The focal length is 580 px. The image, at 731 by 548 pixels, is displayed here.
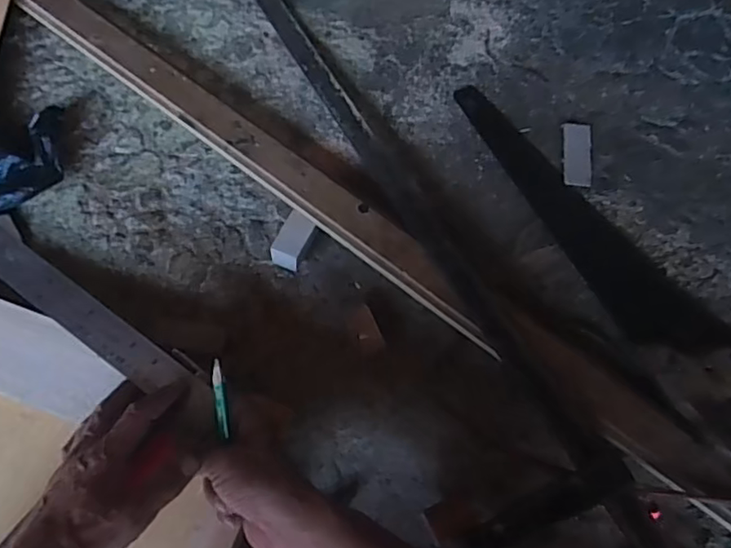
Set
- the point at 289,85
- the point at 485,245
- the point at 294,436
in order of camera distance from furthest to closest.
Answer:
the point at 289,85 > the point at 485,245 > the point at 294,436

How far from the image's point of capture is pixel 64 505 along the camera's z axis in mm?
394

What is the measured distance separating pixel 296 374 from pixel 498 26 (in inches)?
19.84

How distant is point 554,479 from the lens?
51.0 centimetres

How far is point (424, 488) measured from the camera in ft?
1.798

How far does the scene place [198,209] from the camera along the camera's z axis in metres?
0.663

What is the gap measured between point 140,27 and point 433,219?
0.453 meters

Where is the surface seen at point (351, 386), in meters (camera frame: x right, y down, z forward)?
(-0.014, 0.115, 0.583)

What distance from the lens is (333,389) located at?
58.5cm

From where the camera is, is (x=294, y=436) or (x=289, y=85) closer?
(x=294, y=436)

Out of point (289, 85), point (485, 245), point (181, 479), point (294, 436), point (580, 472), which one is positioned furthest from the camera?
point (289, 85)

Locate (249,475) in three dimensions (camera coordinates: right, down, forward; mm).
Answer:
(-85, 148, 420)

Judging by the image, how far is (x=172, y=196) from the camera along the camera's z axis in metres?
0.669

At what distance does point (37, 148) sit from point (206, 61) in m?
0.220

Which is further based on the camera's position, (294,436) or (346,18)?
(346,18)

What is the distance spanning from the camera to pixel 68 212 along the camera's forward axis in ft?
2.163

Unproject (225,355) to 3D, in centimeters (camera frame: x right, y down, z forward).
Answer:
(-14.4, 8.5, 59.8)

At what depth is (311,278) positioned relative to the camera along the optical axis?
0.627 metres

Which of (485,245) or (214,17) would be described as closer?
(485,245)

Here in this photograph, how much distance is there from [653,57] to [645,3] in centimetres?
8.5

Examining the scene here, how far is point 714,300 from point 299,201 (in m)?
0.448

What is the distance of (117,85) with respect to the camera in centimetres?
71.9

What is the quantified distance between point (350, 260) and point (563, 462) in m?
0.293
